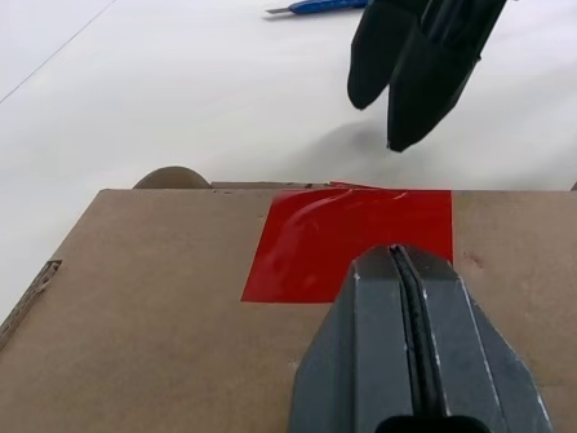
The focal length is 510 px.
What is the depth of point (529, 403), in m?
0.062
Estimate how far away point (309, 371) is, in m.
0.070
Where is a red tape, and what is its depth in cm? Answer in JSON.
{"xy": [346, 242], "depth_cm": 11.6}
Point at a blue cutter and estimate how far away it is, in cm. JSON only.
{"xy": [322, 4], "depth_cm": 38.9}
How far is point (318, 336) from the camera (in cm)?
7.8
